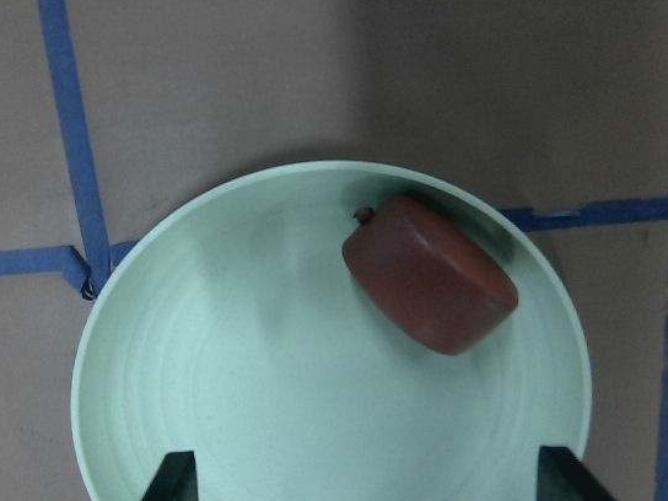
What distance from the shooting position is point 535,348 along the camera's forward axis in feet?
0.760

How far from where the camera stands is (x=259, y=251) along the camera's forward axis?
22.0cm

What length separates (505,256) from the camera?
0.215m

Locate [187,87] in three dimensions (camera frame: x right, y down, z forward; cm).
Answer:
(-5.5, -6.1, 21.3)

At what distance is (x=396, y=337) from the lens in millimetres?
236

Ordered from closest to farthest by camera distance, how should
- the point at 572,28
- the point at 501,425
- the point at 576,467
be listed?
the point at 576,467 → the point at 572,28 → the point at 501,425

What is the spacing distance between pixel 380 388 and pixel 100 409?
0.113 meters

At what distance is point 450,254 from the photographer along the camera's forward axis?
0.628 feet

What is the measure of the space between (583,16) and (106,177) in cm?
19.2

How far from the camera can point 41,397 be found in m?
0.235

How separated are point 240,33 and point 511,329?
0.517 feet

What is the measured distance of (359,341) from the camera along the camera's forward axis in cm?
23.5

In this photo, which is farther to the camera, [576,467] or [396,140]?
[396,140]

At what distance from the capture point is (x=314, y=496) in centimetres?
24.9

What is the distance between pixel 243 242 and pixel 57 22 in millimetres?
105

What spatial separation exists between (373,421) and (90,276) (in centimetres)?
13.2

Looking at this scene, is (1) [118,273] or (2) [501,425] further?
(2) [501,425]

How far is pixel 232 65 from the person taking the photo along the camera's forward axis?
21.3 cm

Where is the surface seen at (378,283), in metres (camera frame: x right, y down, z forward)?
(0.016, 0.011, 0.199)

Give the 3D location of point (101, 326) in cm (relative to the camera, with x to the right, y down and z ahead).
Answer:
(-8.5, 2.7, 20.4)

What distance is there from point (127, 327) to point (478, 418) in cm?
15.1

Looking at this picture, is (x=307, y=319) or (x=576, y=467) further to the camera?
(x=307, y=319)

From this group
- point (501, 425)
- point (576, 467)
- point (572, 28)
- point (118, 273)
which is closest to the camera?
point (576, 467)
